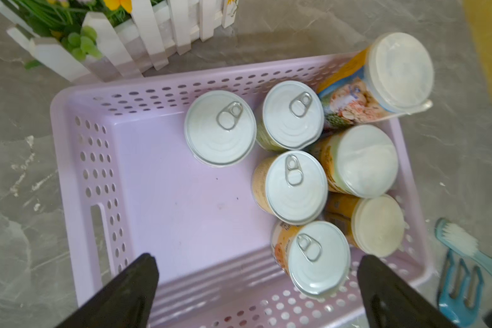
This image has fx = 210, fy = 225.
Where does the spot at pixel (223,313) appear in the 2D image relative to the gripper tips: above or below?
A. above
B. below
B. below
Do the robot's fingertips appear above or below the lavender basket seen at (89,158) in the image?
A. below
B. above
A. below
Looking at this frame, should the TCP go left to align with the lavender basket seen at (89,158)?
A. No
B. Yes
B. Yes
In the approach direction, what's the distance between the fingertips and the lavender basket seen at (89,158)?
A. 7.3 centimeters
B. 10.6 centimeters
B. 10.6 centimeters
